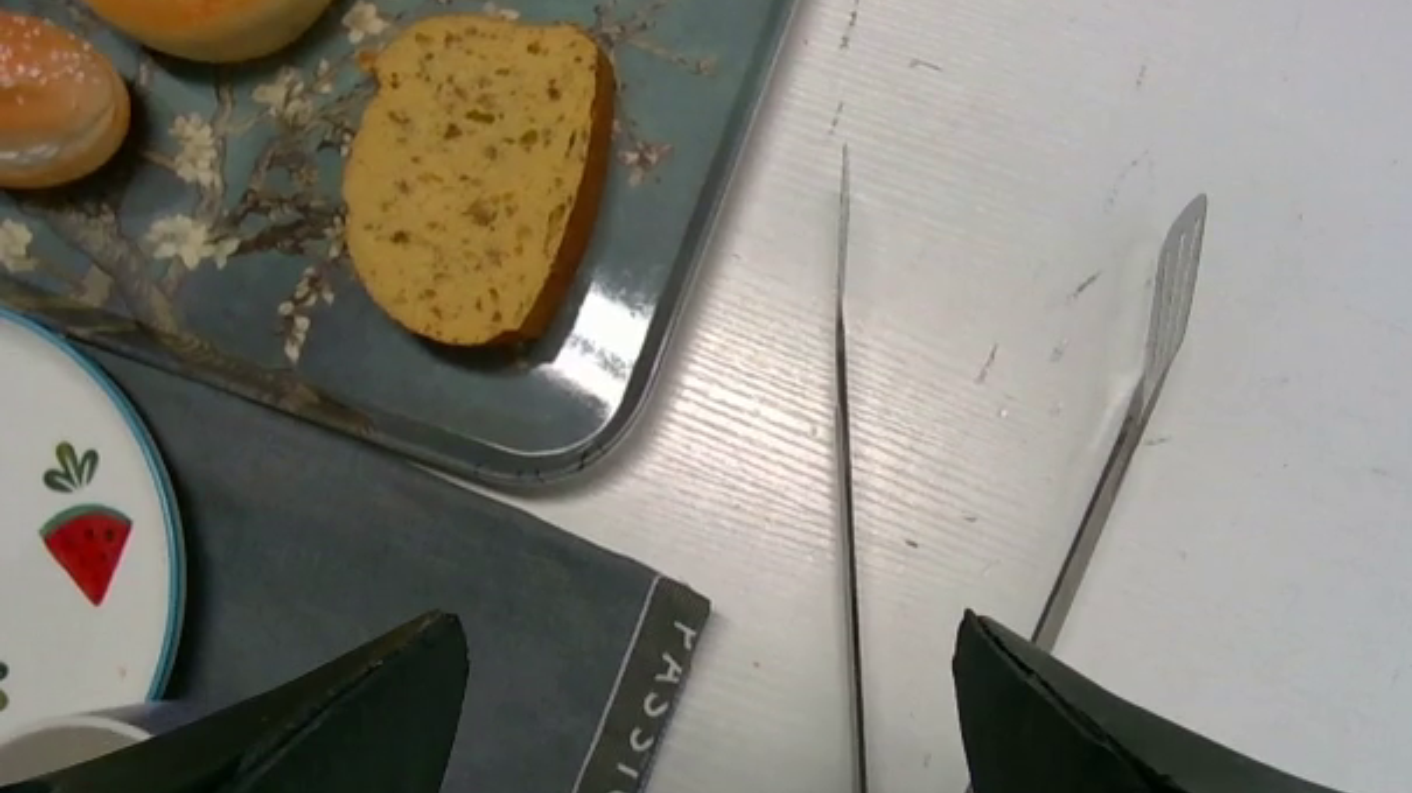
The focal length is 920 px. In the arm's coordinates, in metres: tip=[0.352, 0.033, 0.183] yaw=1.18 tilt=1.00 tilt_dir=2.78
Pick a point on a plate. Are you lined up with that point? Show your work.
Plate: pixel (89, 521)
Spot straight below the gripper: (748, 636)
Gap right in the picture ≈ -0.233 m
Gap up in the picture ≈ 0.037 m
Picture right, in the arm's axes = (cos(yaw), sin(yaw)) = (cos(1.18), sin(1.18)) = (0.381, 0.925)
Picture up, in the arm's axes = (-sin(yaw), cos(yaw)) = (-0.925, 0.381)
Move = gap right * picture right + gap up * picture up = -0.233 * (0.381, 0.925) + 0.037 * (-0.925, 0.381) = (-0.123, -0.201) m
Target = tip + move = (0.352, 0.033) + (-0.123, -0.201) = (0.229, -0.168) m
Length of the move = sqrt((-0.123)^2 + (-0.201)^2) = 0.236 m
Lined up (within 0.02 m)? 0.236 >= 0.02, so no
